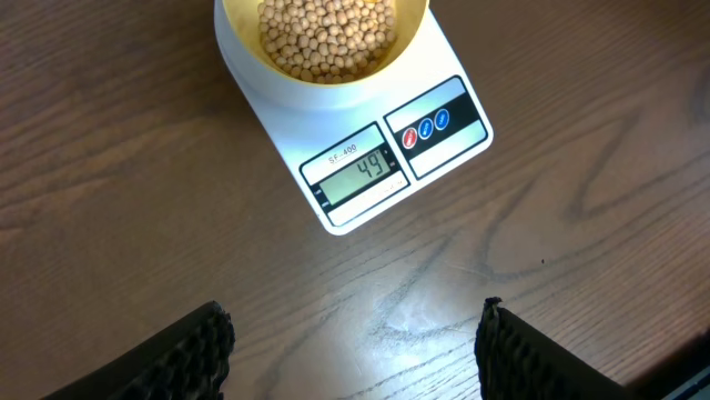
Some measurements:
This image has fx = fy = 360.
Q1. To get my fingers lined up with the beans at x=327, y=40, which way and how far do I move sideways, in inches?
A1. Left 0.7 in.

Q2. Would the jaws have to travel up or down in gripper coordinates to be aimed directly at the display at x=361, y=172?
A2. Down.

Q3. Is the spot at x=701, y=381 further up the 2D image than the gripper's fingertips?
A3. No.

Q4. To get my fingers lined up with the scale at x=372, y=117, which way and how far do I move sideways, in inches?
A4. Right 0.4 in.

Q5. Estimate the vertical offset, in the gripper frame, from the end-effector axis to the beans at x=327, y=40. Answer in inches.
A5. Up 2.5 in.

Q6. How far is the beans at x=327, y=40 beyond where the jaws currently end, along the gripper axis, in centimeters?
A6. 18.3 cm.

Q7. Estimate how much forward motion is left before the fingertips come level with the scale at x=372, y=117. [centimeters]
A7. 19.6 cm.

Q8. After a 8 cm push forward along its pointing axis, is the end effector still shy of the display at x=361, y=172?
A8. Yes.

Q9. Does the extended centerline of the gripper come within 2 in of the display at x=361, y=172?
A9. Yes.

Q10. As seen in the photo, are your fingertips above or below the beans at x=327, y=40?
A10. Below.

